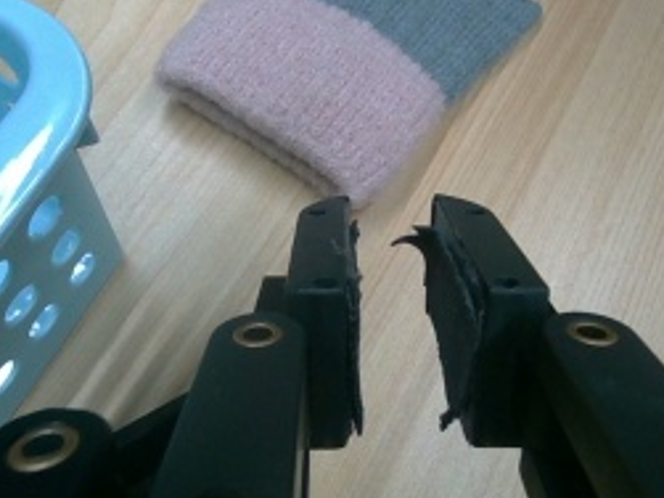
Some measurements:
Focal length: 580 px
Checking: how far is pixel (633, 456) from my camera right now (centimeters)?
About 5 cm.
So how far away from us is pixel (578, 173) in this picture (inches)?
About 8 in.
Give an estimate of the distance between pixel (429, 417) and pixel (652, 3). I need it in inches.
About 8 in.
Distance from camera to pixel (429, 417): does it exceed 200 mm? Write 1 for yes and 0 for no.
0
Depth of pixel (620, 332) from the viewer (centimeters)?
About 7 cm.
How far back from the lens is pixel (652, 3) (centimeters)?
About 23 cm.
